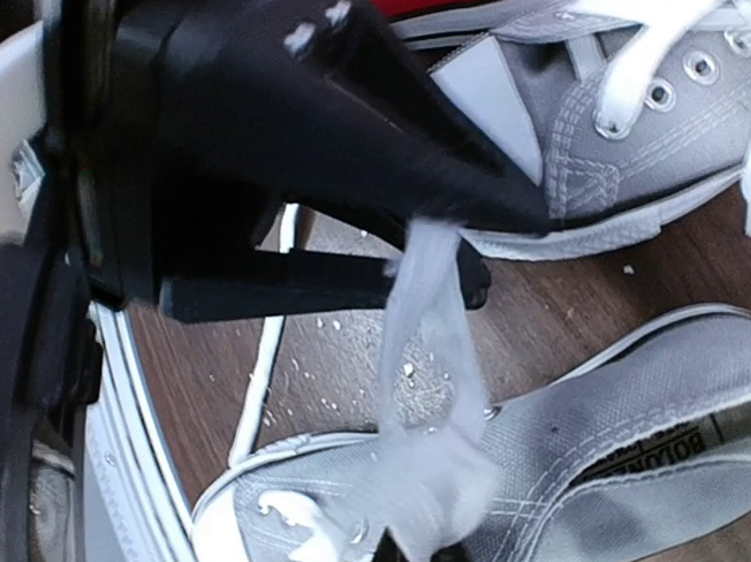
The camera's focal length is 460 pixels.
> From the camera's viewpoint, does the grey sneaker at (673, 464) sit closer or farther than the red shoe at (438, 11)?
Closer
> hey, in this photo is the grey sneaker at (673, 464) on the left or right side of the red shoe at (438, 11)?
Right
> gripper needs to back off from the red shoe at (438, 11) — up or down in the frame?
Down
